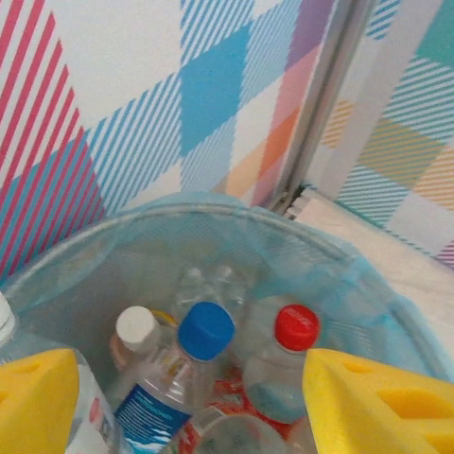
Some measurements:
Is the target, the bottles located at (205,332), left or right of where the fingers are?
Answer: right
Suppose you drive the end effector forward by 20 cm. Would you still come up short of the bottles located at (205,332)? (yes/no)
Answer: no
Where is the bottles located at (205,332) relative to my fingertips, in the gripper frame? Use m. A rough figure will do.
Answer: right 0.01 / down 0.08 / forward 0.10
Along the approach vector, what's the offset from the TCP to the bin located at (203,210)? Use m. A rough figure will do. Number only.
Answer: 0.16
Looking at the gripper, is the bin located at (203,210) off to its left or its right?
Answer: right
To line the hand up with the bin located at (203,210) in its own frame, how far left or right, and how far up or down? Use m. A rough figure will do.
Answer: right 0.01 / down 0.03
